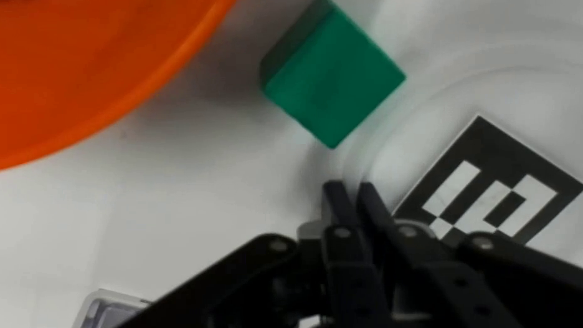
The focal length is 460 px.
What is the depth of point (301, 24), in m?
0.135
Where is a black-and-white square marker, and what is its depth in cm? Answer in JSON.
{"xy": [491, 188], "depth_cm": 17.4}
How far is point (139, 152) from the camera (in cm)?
16.7
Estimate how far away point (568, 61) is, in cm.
15.3
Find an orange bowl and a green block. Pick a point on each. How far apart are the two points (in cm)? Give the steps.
Orange bowl: pixel (7, 75), depth ~ 11.5 cm
Green block: pixel (331, 75), depth ~ 12.2 cm
Gap in the image plane ~ 8.3 cm
Depth gap = 12.2 - 11.5 = 0.7 cm
Distance = sqrt(gap in the image plane**2 + depth gap**2) = sqrt(8.3**2 + 0.7**2) = 8.3 cm
